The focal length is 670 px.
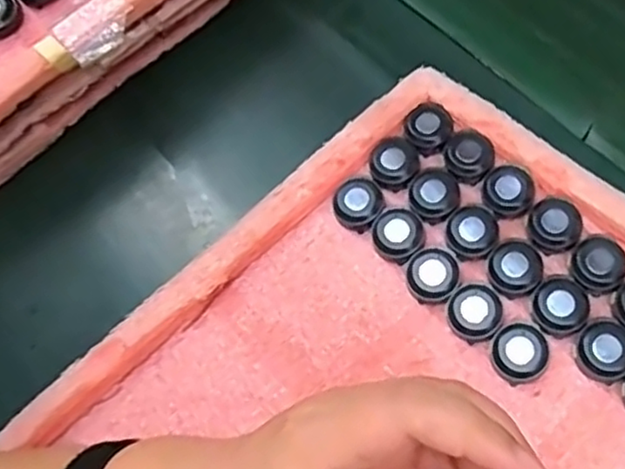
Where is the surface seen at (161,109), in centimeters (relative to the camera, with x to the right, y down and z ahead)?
(-10.2, -8.6, 48.0)

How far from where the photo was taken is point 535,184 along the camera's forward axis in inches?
14.37

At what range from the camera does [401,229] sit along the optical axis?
1.193ft

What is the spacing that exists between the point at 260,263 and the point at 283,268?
1.4 centimetres

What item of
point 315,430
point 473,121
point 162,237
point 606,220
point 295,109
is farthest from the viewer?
point 295,109

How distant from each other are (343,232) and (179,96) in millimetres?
174

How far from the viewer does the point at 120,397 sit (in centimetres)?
37.6

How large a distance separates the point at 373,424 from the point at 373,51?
1.028 feet

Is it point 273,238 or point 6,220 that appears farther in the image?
point 6,220

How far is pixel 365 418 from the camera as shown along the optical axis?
0.209 m

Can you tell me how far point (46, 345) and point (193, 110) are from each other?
17.9cm

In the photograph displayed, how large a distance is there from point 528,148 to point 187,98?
0.240 meters

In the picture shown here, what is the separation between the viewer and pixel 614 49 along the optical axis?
17.32 inches

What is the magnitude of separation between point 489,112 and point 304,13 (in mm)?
162

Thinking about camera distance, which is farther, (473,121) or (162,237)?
(162,237)

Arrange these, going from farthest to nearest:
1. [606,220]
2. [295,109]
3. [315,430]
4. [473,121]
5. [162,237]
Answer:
[295,109]
[162,237]
[473,121]
[606,220]
[315,430]

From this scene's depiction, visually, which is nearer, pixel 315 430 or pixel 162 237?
pixel 315 430

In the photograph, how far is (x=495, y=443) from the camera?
0.643 feet

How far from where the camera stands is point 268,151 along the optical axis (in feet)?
1.571

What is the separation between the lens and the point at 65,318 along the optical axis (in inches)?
16.70

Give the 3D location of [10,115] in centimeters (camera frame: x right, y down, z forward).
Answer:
(-17.4, -7.0, 42.1)

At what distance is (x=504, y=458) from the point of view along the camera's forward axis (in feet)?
0.638

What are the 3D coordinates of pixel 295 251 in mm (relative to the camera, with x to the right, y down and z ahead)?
(-9, 10, 387)
